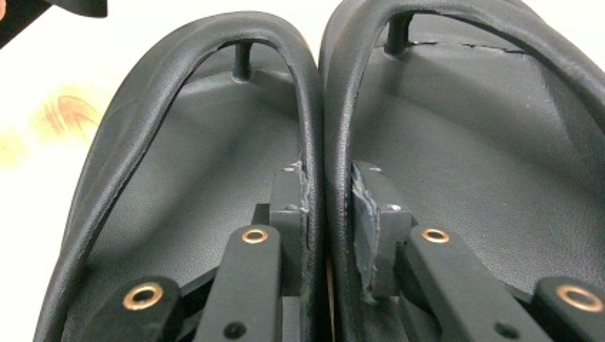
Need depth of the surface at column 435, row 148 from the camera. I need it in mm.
135 millimetres.
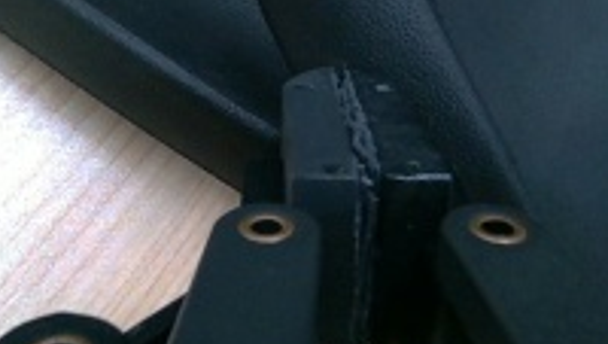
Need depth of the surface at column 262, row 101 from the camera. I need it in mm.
113 millimetres.
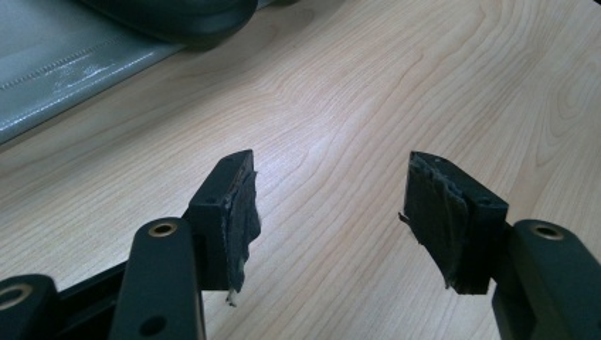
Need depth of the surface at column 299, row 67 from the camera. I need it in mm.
228 millimetres.
